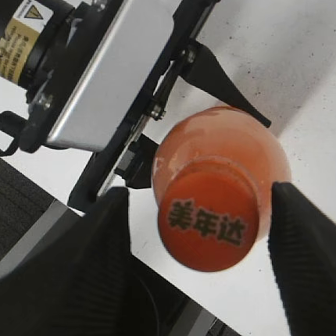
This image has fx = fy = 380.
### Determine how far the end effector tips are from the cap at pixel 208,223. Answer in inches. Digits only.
0.6

